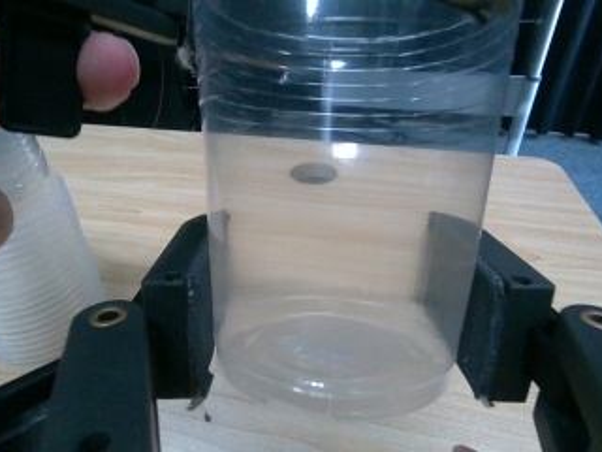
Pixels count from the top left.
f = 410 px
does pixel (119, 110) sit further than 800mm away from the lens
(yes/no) Yes.
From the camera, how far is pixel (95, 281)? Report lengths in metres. Around 0.244m.
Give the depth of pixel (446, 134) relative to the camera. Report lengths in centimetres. Around 6.4cm.
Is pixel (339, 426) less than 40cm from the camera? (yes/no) Yes.
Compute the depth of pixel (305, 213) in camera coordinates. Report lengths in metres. Around 0.066m.
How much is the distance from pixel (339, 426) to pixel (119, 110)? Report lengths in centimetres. Around 159.0cm.
